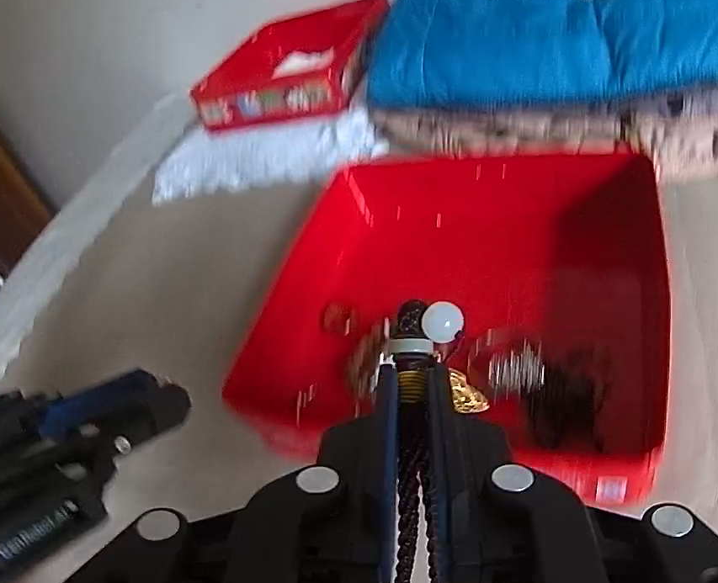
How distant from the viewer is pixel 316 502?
0.073m

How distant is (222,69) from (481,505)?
2.426 feet

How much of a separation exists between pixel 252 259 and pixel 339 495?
42.8 cm

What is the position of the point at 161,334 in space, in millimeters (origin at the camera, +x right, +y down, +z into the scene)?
(-186, 42, 461)

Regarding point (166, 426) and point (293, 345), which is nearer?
point (166, 426)

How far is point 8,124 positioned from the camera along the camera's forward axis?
127.8 centimetres

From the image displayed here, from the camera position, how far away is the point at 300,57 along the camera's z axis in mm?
717

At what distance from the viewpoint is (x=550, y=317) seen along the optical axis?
0.332 m

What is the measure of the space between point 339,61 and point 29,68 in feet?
3.358

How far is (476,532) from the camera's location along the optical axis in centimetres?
6.7

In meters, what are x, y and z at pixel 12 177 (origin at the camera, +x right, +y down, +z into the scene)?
(-1.074, -0.317, 1.297)

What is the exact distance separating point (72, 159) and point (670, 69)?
1.453 meters

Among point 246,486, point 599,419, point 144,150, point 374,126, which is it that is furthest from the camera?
point 144,150

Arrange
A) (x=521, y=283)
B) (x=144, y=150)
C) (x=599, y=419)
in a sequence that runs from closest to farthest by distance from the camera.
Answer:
(x=599, y=419), (x=521, y=283), (x=144, y=150)

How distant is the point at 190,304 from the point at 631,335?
0.378 meters

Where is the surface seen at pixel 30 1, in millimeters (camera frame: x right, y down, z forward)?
(-787, -638, 879)

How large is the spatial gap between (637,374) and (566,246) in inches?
4.83

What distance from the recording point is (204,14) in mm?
801

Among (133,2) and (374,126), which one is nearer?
(374,126)

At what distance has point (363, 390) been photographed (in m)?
0.335

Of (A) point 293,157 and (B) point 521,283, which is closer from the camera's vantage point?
(B) point 521,283

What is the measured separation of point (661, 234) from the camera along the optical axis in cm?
26.2

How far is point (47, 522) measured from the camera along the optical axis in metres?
0.110
